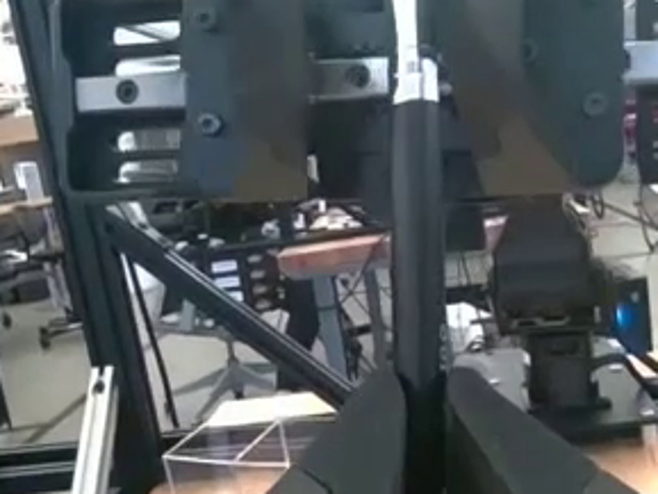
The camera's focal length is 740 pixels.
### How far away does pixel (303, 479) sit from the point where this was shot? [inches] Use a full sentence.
Pixel (303, 479) has a depth from the camera of 2.8 in.

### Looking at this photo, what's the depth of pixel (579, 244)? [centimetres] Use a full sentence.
In camera coordinates, pixel (579, 244) has a depth of 53.9 cm.

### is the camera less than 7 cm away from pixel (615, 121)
no

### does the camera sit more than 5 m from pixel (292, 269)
no

